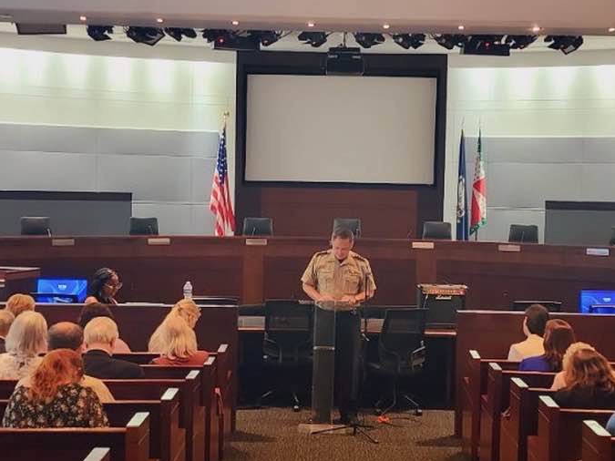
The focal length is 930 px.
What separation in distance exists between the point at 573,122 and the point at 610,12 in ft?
19.5

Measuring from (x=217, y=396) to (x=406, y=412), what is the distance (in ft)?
7.93

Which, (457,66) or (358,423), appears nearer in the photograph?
(358,423)

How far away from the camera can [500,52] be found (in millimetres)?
10644

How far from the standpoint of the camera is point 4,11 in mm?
8550

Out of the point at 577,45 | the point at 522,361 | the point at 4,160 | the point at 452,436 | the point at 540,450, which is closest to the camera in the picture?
the point at 540,450

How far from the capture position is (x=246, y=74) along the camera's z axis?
14444 millimetres

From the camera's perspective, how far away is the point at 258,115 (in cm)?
1439

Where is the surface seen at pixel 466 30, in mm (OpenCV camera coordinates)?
(1518, -1916, 8869)

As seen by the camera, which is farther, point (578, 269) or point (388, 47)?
point (388, 47)

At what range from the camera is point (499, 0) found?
8.44m

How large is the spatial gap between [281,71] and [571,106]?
449 centimetres

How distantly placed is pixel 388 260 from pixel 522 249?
5.53 ft

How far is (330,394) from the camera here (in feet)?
23.4

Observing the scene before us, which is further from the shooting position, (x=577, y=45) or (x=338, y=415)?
(x=577, y=45)

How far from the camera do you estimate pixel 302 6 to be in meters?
8.46

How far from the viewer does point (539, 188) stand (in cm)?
1427

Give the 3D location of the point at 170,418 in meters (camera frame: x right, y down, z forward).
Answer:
(-0.63, 0.86, 4.31)

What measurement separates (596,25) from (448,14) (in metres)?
1.39

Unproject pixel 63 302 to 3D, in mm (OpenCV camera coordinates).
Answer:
(-2145, 637, 8300)

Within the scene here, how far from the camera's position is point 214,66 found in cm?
1470

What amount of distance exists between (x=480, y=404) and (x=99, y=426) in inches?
123

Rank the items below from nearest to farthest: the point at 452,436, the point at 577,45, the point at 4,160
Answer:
1. the point at 452,436
2. the point at 577,45
3. the point at 4,160
